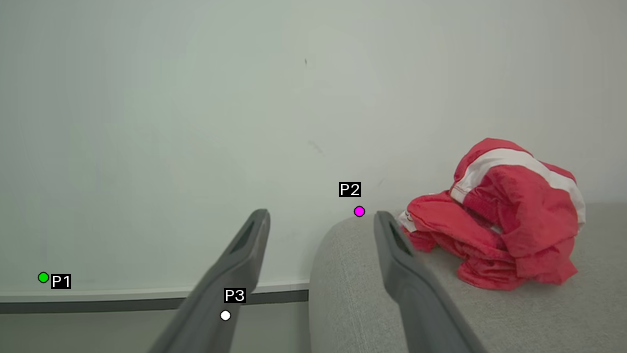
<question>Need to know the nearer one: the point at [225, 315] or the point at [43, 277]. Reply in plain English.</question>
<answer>Comparing how far the point at [225, 315] and the point at [43, 277] are from the camera, the nearer is the point at [225, 315].</answer>
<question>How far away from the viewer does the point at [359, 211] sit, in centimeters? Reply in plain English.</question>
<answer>The z-distance from the camera to the point at [359, 211] is 63.6 cm.</answer>
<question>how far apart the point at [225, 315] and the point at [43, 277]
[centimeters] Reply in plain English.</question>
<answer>Taking depth into account, the point at [225, 315] and the point at [43, 277] are 88.5 cm apart.</answer>
